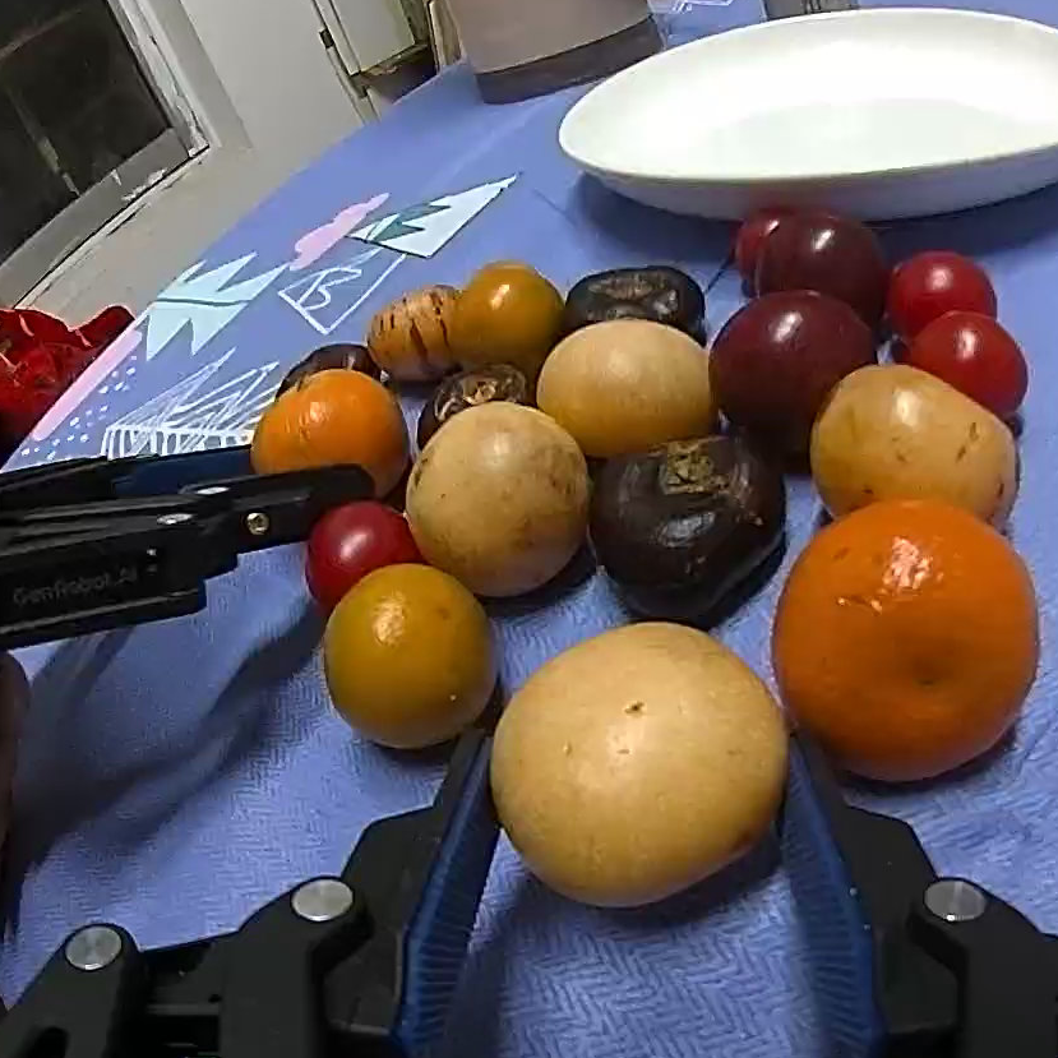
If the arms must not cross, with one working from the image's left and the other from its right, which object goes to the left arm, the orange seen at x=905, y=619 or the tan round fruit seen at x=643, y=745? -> The tan round fruit
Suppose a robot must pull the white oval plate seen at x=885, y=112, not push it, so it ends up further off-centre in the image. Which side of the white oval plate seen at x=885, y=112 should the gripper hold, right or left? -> Right
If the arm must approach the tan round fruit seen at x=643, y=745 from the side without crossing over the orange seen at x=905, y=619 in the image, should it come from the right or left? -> Left
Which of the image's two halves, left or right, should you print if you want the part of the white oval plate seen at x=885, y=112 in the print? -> Right
